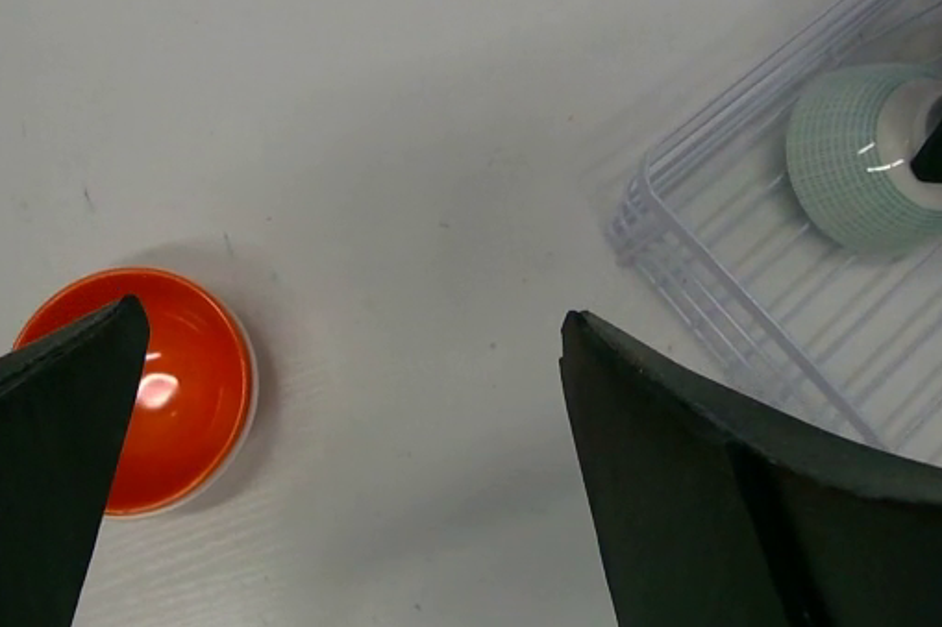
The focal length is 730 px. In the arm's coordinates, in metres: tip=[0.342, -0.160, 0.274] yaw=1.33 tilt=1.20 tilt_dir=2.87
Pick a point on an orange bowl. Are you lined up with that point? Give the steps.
Orange bowl: pixel (195, 398)
Going straight down, the gripper lands at: (332, 413)
Offset right in the image: about -0.070 m
Offset up in the image: about 0.003 m
Image right, in the arm's axes = (cos(yaw), sin(yaw)) = (cos(1.33), sin(1.33)) = (0.238, 0.971)
Image up, in the arm's axes = (-sin(yaw), cos(yaw)) = (-0.971, 0.238)
Move = offset right * image right + offset up * image up = -0.070 * (0.238, 0.971) + 0.003 * (-0.971, 0.238) = (-0.020, -0.067) m
Goal = tip + move = (0.342, -0.160) + (-0.020, -0.067) = (0.322, -0.227) m
Distance to move = sqrt((-0.020)^2 + (-0.067)^2) = 0.070 m
Lined up (within 0.02 m)? 0.070 >= 0.02, so no
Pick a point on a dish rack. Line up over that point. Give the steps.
Dish rack: pixel (854, 343)
Going straight down, the gripper lands at: (332, 413)
Offset right in the image: about 0.306 m
Offset up in the image: about 0.046 m
Image right, in the arm's axes = (cos(yaw), sin(yaw)) = (cos(1.33), sin(1.33)) = (0.238, 0.971)
Image up, in the arm's axes = (-sin(yaw), cos(yaw)) = (-0.971, 0.238)
Move = offset right * image right + offset up * image up = 0.306 * (0.238, 0.971) + 0.046 * (-0.971, 0.238) = (0.028, 0.308) m
Goal = tip + move = (0.342, -0.160) + (0.028, 0.308) = (0.370, 0.148) m
Distance to move = sqrt(0.028^2 + 0.308^2) = 0.309 m
Lined up before the move (within 0.02 m)? 0.309 >= 0.02, so no
